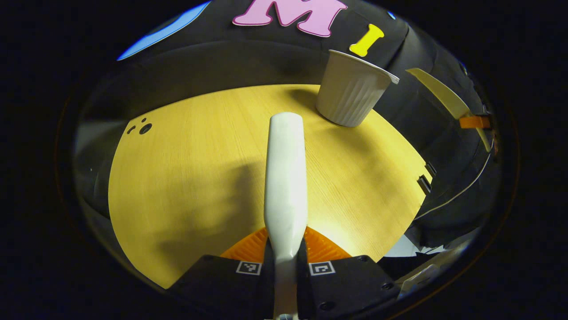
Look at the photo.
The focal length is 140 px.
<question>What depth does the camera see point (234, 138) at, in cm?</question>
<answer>29.5</answer>
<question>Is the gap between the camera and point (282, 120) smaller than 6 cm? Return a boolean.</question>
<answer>false</answer>
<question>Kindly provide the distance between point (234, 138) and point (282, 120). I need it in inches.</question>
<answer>7.3</answer>
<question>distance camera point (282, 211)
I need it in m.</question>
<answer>0.105</answer>
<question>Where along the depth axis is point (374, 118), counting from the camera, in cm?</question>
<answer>49.3</answer>
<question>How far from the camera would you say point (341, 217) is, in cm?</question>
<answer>23.1</answer>
